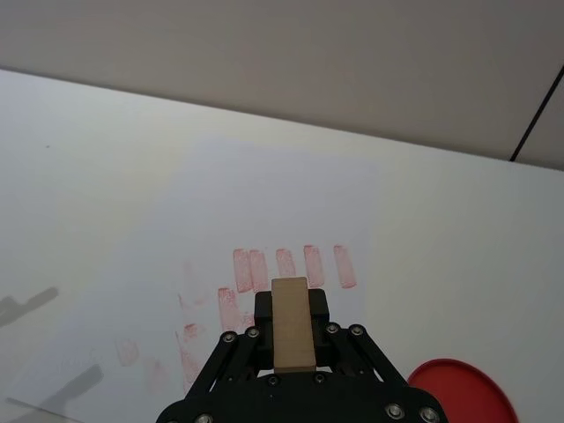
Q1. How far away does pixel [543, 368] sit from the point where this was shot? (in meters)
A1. about 0.240 meters

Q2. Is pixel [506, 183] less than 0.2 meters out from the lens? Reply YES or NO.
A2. NO

